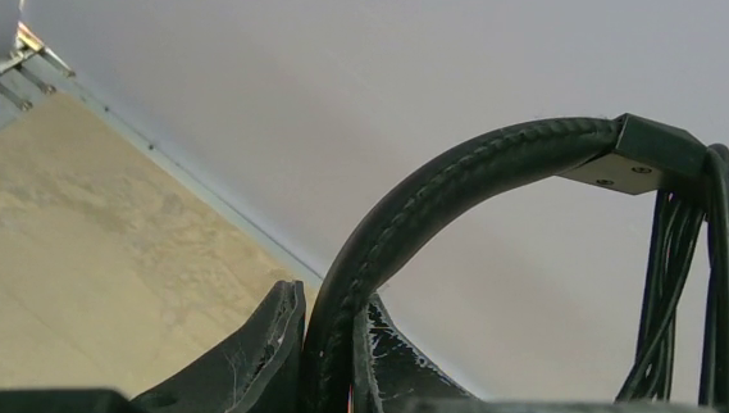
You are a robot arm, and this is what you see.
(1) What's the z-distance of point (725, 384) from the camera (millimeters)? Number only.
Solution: 120
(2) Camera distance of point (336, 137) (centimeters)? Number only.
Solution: 46.9
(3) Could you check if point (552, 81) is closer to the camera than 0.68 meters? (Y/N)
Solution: Y
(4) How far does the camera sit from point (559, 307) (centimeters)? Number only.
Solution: 50.4
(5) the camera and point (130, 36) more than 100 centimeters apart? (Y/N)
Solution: N
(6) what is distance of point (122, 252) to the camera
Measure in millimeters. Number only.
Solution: 483
